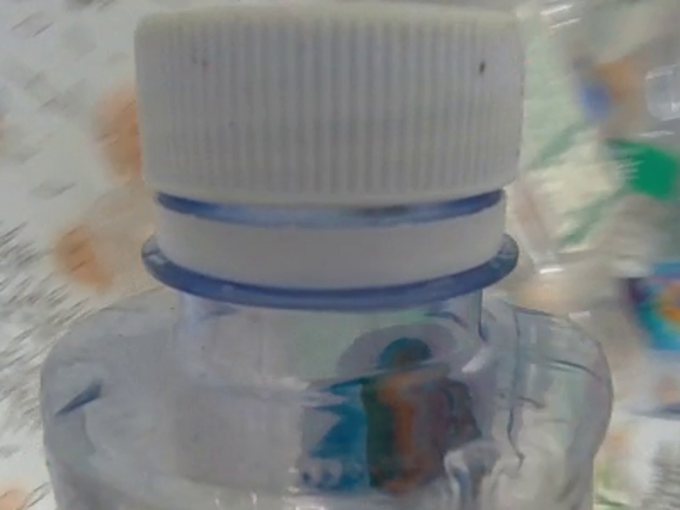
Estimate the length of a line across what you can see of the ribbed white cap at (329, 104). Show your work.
Actual span ≈ 1.6 cm
Endpoints: (329, 5), (329, 204)
Apparent span = 204 − 5 = 199 px
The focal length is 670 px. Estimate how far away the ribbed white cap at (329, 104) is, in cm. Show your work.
Distance from the camera = focal length × actual span / apparent span = 670 × 1.6 / 199 = 5.4 cm
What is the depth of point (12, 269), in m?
0.190
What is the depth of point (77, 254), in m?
0.198
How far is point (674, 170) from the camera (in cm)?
26.1
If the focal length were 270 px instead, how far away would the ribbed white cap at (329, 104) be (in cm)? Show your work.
Distance from the camera = focal length × actual span / apparent span = 270 × 1.6 / 199 = 2.2 cm
